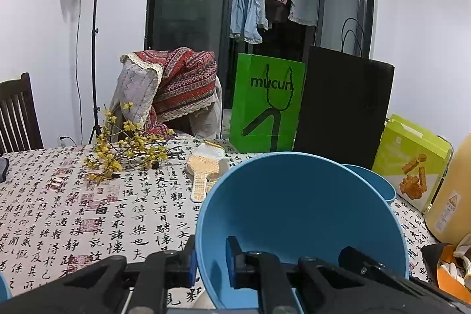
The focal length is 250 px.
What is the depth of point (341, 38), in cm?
207.8
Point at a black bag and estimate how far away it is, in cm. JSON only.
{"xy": [344, 110], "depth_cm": 61.2}
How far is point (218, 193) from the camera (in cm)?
16.5
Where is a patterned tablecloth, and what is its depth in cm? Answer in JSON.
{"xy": [51, 211], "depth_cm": 39.6}
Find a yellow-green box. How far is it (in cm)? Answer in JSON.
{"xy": [413, 159], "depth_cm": 49.5}
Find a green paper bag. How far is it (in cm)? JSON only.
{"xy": [265, 106], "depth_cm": 64.3}
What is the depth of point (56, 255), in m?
0.309
